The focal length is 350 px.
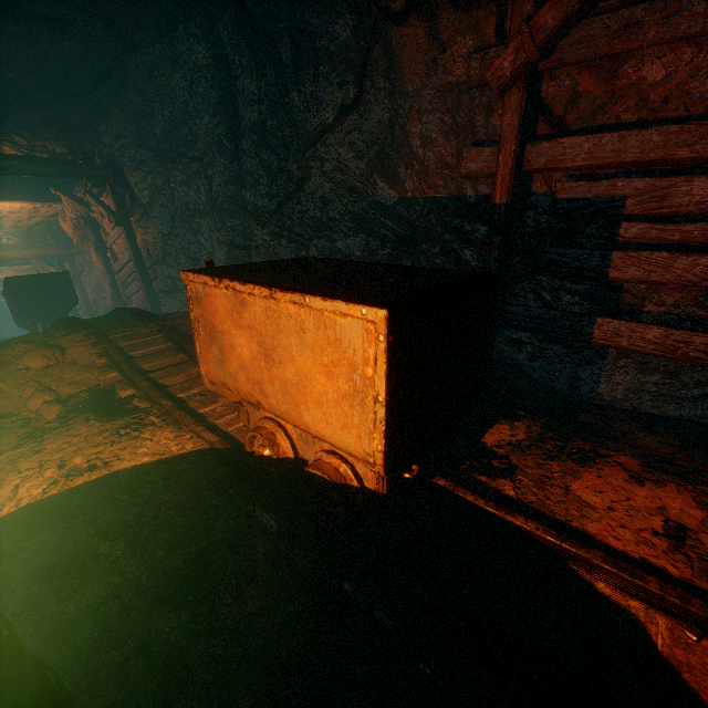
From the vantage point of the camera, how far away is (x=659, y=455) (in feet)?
9.12

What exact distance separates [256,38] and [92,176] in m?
5.65

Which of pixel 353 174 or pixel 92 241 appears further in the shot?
pixel 92 241

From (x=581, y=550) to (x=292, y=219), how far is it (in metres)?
5.26

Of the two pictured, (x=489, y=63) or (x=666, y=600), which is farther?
(x=489, y=63)

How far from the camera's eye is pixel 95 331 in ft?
14.1

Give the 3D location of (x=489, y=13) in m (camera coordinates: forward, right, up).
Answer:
(2.82, 1.08, 2.71)

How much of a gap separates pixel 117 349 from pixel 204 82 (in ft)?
16.0

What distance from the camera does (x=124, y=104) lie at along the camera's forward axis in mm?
7004

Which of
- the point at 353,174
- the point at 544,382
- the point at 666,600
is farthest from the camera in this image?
the point at 353,174

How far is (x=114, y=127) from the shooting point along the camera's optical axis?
24.3 feet

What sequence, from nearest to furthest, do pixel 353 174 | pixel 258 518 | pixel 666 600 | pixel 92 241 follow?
pixel 666 600
pixel 258 518
pixel 353 174
pixel 92 241

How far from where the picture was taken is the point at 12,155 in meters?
7.42

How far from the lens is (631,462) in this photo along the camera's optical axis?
102 inches

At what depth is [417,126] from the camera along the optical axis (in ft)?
12.3

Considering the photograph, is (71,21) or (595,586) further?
(71,21)

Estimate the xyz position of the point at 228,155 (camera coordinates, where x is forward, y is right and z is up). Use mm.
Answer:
(5988, -2124, 3359)

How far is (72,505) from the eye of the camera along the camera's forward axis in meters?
2.22

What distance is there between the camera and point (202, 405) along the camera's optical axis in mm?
3449

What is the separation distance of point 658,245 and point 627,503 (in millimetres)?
2155

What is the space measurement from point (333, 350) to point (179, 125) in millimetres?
7187

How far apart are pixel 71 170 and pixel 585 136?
9.51 meters

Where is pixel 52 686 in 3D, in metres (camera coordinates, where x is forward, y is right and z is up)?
(0.81, -0.69, -0.76)
